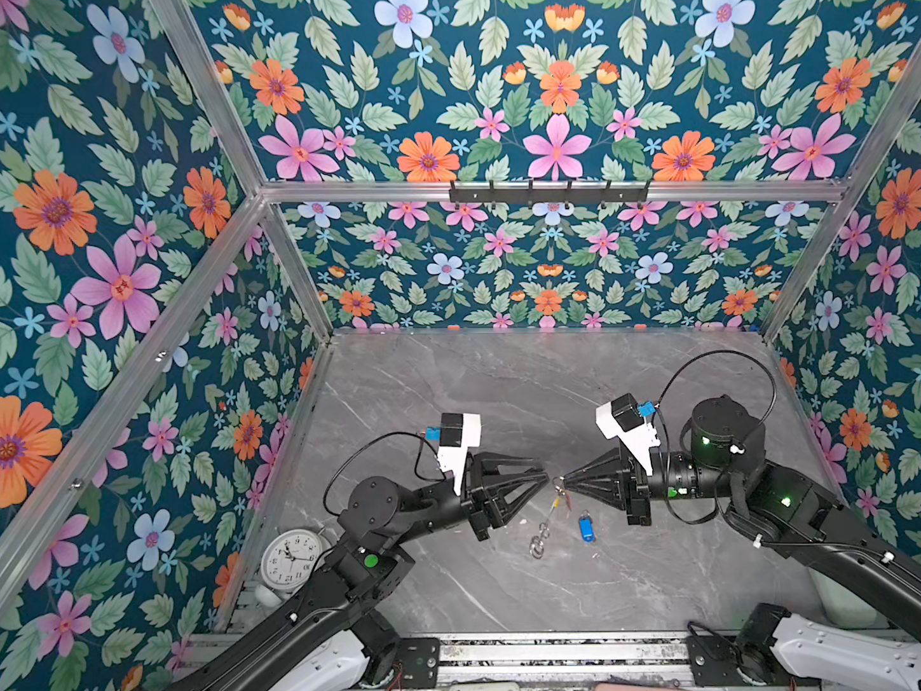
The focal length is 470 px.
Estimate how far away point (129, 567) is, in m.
0.67
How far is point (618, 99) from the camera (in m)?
0.83
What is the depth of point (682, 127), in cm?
86.4
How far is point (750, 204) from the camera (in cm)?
99.6
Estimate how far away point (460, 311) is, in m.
1.22
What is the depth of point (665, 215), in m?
1.01
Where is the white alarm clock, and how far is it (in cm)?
(289, 556), 82.6 cm
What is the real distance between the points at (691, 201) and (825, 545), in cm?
75.8
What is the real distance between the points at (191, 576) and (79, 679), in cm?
19.5
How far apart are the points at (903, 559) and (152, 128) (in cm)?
110.5
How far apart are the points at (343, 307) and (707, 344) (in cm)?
95.2
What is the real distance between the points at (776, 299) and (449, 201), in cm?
85.1
